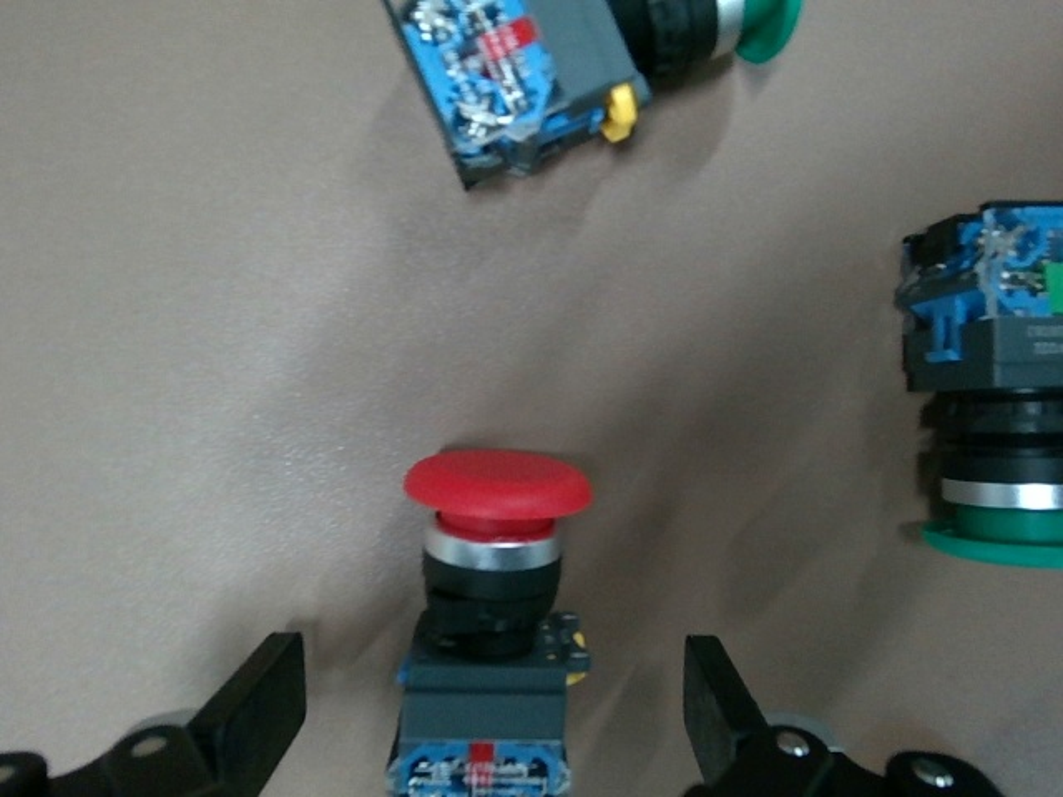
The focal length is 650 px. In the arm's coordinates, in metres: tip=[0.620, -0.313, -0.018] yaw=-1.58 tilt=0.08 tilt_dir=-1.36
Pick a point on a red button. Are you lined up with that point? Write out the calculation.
Red button: pixel (497, 616)
Going straight down, the gripper lands at: (496, 649)
Gap right in the picture ≈ 0.000 m
Gap up in the picture ≈ 0.023 m
Picture right, in the arm's axes = (cos(yaw), sin(yaw)) = (cos(-1.58), sin(-1.58)) = (-0.009, -1.000)
Picture up, in the arm's axes = (-sin(yaw), cos(yaw)) = (1.000, -0.009)
Move = gap right × picture right + gap up × picture up = 0.000 × (-0.009, -1.000) + 0.023 × (1.000, -0.009) = (0.023, 0.000) m
New position = tip + move = (0.620, -0.313) + (0.023, 0.000) = (0.643, -0.313) m
Distance to move = √(0.023² + 0.000²) = 0.023 m
Lined up (within 0.02 m)? 0.023 ≥ 0.02, so no
